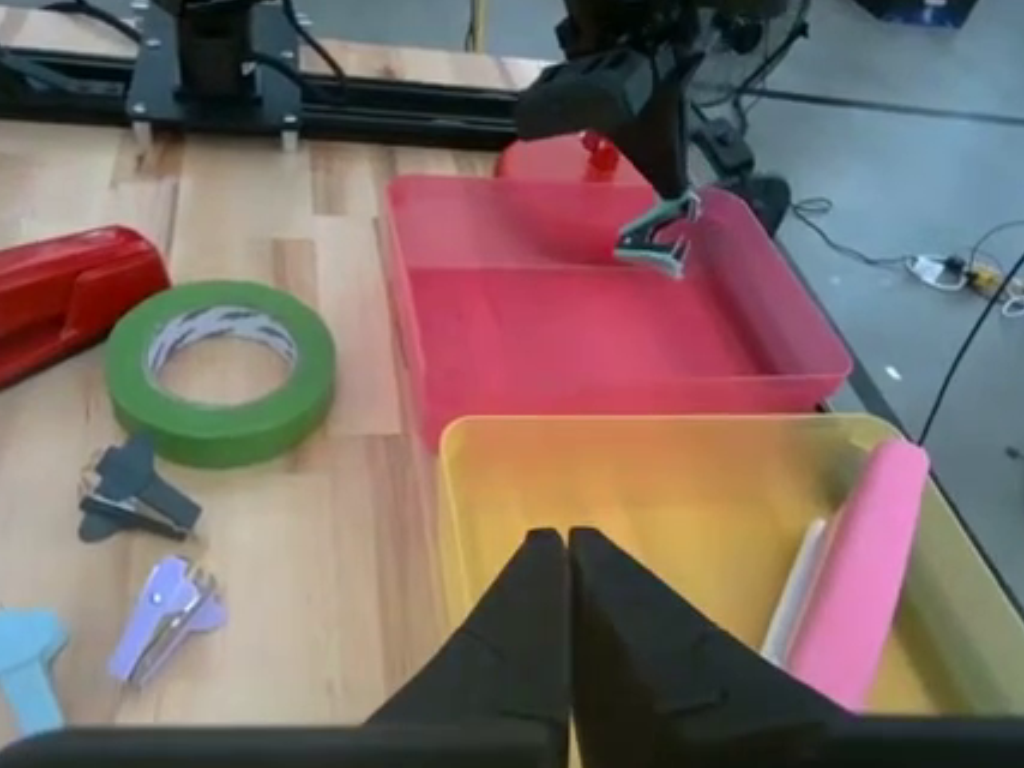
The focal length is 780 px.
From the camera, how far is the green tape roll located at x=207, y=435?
Approx. 38 cm
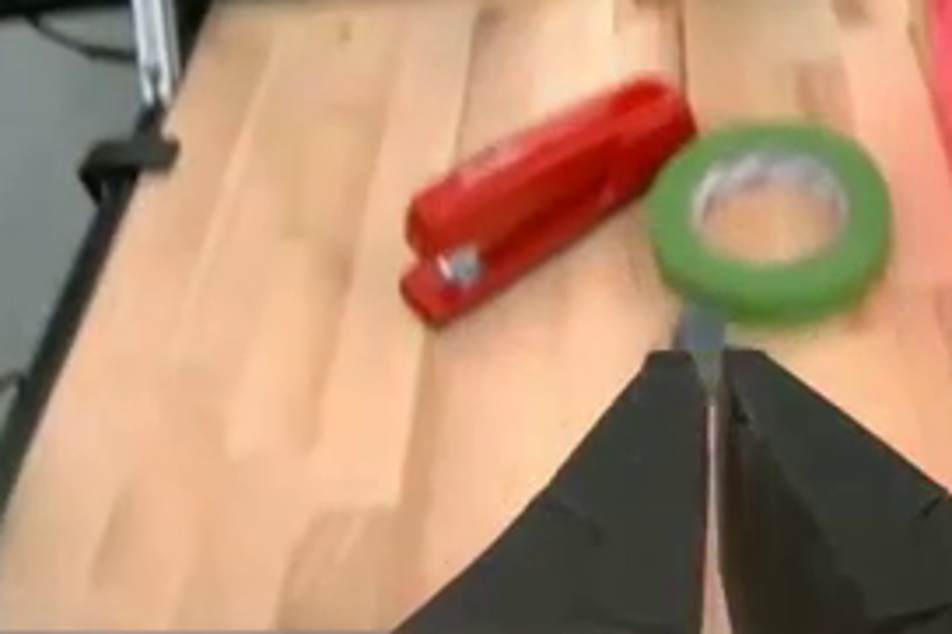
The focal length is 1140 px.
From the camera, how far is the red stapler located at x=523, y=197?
Approx. 57 cm
